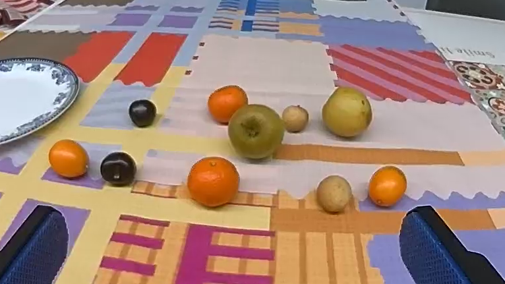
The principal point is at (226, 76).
Give me the signed offset of the green apple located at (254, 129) from the camera along each of the axes x right, y down, z forward, in inches.
(0.7, 1.4, 13.6)

